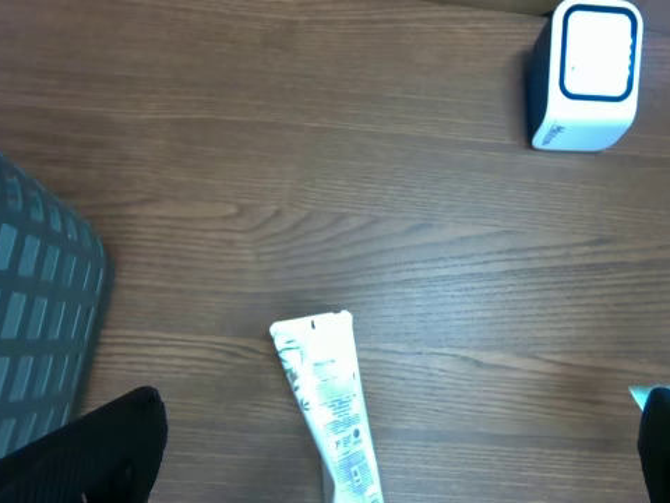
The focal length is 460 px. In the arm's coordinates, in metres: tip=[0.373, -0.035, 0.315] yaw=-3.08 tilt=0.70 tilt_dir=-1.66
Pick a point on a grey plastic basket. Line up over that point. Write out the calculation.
Grey plastic basket: at (28, 264)
Spot straight below the gripper: (350, 374)
Offset right in the picture ≈ -0.196 m
Offset up in the picture ≈ 0.065 m
Picture right, in the arm's axes = (cos(yaw), sin(yaw)) = (cos(-3.08), sin(-3.08)) = (-0.998, -0.062)
Picture up, in the arm's axes = (-sin(yaw), cos(yaw)) = (0.062, -0.998)
Move = offset right * picture right + offset up * picture up = -0.196 * (-0.998, -0.062) + 0.065 * (0.062, -0.998) = (0.200, -0.053) m
Goal = tip + move = (0.373, -0.035) + (0.200, -0.053) = (0.573, -0.088) m
Length of the move = sqrt(0.200^2 + (-0.053)^2) = 0.207 m
Lined up before the move (within 0.02 m)? 0.207 >= 0.02, so no
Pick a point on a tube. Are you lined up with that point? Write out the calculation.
Tube: at (314, 337)
Spot straight below the gripper: (350, 374)
Offset right in the picture ≈ -0.031 m
Offset up in the picture ≈ 0.031 m
Picture right, in the arm's axes = (cos(yaw), sin(yaw)) = (cos(-3.08), sin(-3.08)) = (-0.998, -0.062)
Picture up, in the arm's axes = (-sin(yaw), cos(yaw)) = (0.062, -0.998)
Move = offset right * picture right + offset up * picture up = -0.031 * (-0.998, -0.062) + 0.031 * (0.062, -0.998) = (0.033, -0.029) m
Goal = tip + move = (0.373, -0.035) + (0.033, -0.029) = (0.406, -0.064) m
Length of the move = sqrt(0.033^2 + (-0.029)^2) = 0.044 m
Lined up (within 0.02 m)? 0.044 >= 0.02, so no
